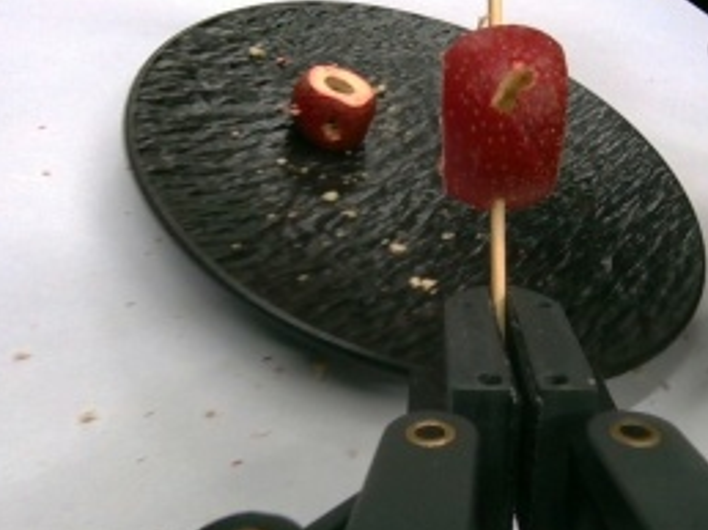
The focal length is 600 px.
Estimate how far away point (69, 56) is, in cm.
22.5
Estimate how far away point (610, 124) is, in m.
0.272
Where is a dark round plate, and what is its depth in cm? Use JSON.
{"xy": [333, 237], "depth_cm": 18.6}
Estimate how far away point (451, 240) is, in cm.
20.5
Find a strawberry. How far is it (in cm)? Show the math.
Location: (333, 97)
Edges: (292, 108), (374, 108)
Span in pixels = 374 − 292 = 82 px
Real span ≈ 2.9 cm
Distance from the camera = focal length × real span / span in pixels = 600 × 2.9 / 82 = 21.2 cm
